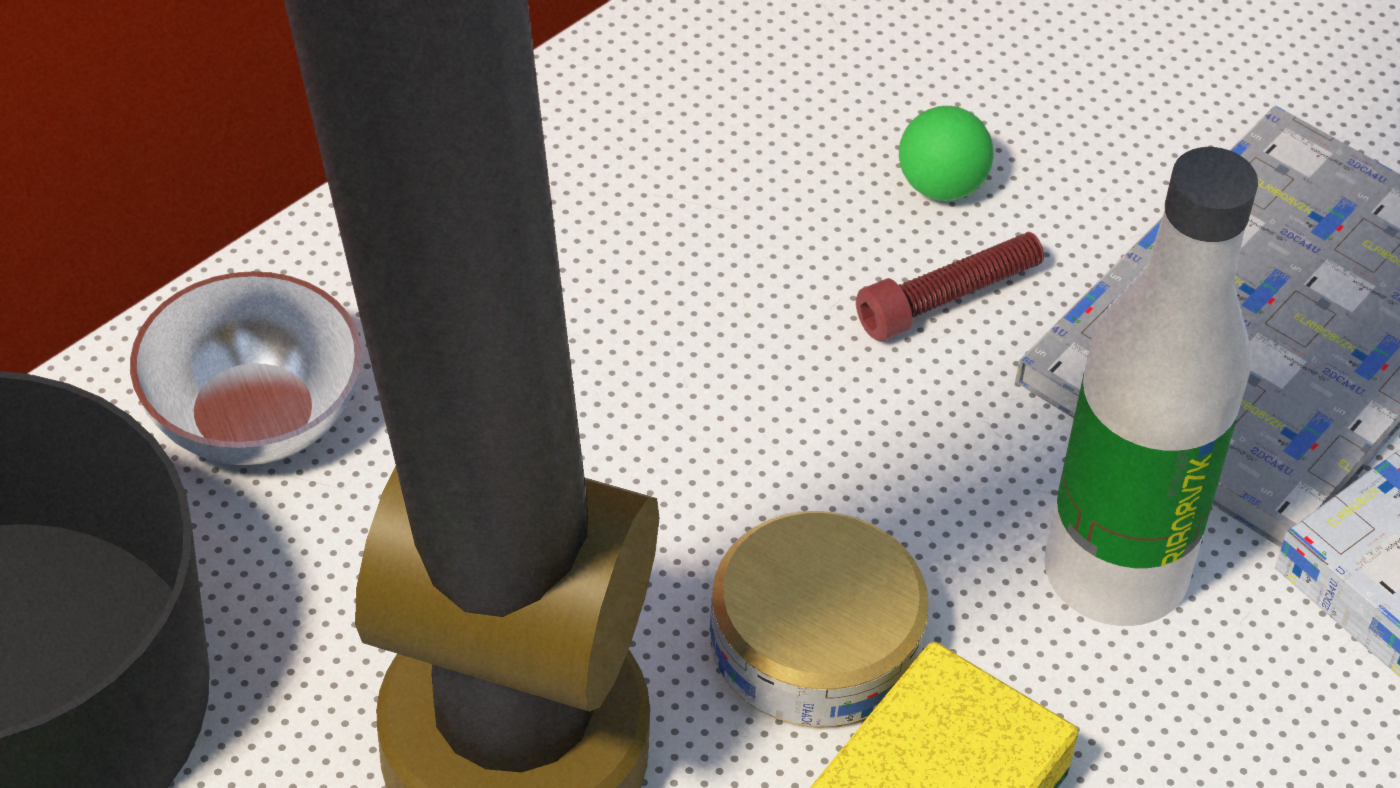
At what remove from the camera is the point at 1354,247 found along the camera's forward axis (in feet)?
4.19

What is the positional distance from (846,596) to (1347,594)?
20.4 centimetres

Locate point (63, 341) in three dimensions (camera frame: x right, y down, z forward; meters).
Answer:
(-0.360, -0.030, 1.625)

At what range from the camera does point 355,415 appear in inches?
47.93

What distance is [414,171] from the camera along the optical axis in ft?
2.45

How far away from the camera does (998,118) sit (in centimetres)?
134.3

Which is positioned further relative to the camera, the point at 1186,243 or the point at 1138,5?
the point at 1138,5

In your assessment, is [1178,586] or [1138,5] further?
[1138,5]

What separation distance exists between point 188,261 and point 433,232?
0.92 meters

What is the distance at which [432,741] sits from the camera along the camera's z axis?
1076 mm

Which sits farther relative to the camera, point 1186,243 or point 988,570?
point 988,570

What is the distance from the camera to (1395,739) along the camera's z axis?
113.3 centimetres

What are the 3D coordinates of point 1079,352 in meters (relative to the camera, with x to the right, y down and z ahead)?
(0.163, -0.018, 1.233)

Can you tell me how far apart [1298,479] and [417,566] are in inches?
15.88

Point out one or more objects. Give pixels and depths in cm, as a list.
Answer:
- bowl (246, 366): 122.7 cm
- bottle (1157, 406): 105.6 cm

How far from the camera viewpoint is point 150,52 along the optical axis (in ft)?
5.03

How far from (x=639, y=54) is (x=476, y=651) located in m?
0.45

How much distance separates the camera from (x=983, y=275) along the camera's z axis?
49.57 inches
